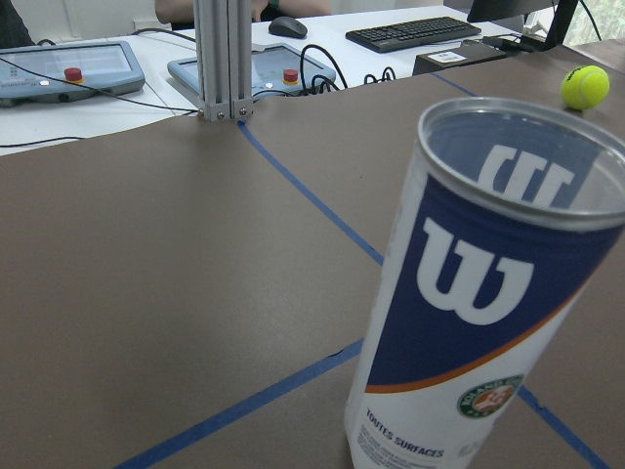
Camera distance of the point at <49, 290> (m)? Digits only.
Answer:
0.359
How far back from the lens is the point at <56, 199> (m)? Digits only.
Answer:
0.447
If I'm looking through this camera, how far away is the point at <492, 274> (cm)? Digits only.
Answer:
13.9
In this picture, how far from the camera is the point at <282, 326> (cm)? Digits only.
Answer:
35.0
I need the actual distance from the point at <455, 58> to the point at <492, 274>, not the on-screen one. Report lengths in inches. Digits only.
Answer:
38.8
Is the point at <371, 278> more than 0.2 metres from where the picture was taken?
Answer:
yes
